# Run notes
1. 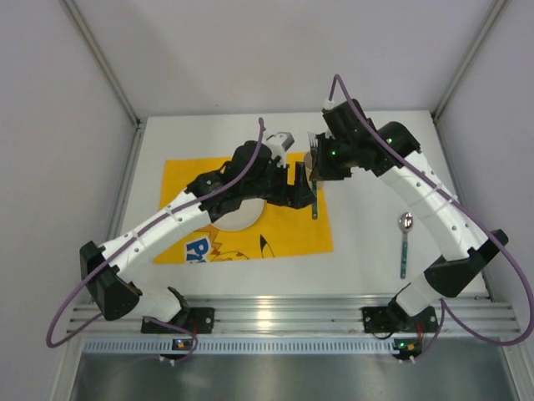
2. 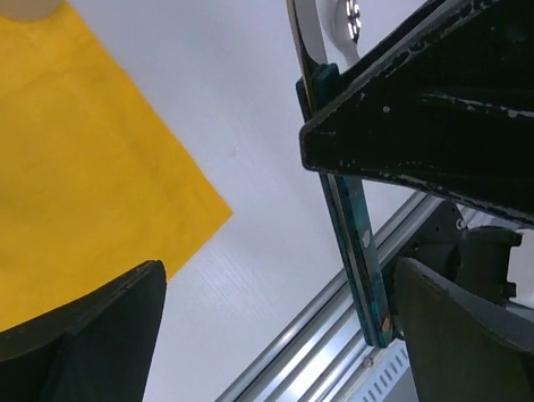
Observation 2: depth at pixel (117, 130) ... 14.6 inches
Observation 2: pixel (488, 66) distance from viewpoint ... 3.4 inches
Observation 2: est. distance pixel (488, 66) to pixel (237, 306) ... 14.3 inches
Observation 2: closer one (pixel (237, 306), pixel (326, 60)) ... pixel (326, 60)
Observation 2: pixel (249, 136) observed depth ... 17.1 inches
